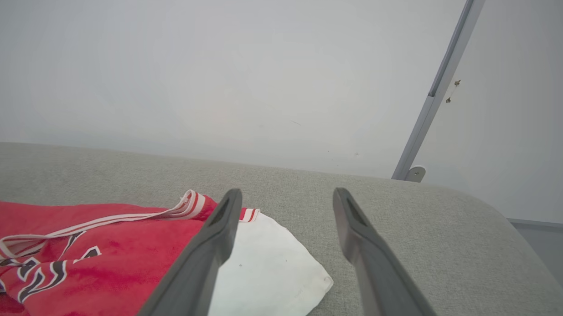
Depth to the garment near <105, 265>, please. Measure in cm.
18.1
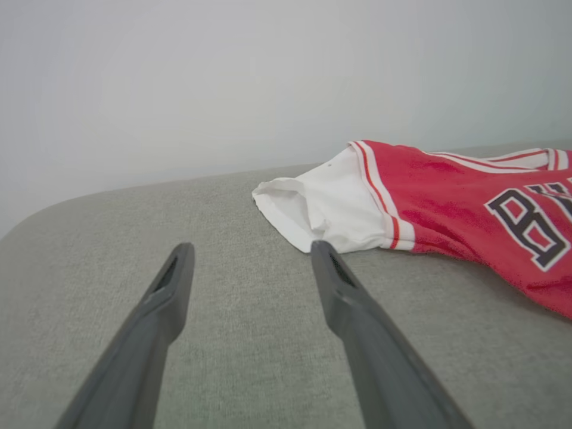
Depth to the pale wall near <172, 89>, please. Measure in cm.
42.0
